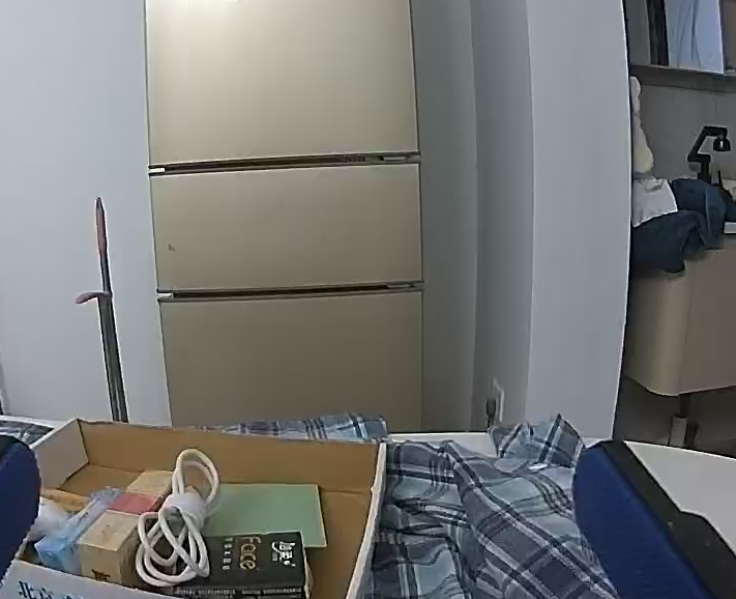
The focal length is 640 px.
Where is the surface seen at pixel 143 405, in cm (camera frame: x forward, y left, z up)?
(177.9, 65.5, -32.0)

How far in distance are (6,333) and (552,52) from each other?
168.3 centimetres

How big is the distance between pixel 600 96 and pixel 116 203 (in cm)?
128.1

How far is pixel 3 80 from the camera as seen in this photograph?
154.9 cm

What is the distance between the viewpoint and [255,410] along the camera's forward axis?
4.204ft

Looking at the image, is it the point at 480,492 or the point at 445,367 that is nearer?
the point at 480,492

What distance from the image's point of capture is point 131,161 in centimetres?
163.4

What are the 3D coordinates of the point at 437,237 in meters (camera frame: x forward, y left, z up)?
(1.773, -0.195, 0.171)

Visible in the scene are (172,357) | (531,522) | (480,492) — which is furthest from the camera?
(172,357)

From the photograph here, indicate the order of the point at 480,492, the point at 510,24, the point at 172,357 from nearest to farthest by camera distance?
the point at 480,492
the point at 172,357
the point at 510,24

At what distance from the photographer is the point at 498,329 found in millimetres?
1622

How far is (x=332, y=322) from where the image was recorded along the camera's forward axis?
1.257 meters

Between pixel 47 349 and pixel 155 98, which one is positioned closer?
pixel 155 98

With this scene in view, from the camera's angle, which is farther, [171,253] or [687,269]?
[687,269]

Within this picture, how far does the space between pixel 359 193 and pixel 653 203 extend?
69.3 centimetres

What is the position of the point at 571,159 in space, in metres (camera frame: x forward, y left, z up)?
(1.310, -0.447, 0.296)

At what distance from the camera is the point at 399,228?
1231mm

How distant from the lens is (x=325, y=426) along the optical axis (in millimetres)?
566

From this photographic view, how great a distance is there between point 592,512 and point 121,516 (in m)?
0.265

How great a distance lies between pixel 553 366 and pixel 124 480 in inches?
45.01

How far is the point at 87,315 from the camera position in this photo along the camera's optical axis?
171.3 cm

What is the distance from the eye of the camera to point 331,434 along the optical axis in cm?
55.2

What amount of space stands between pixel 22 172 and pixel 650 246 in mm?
1678
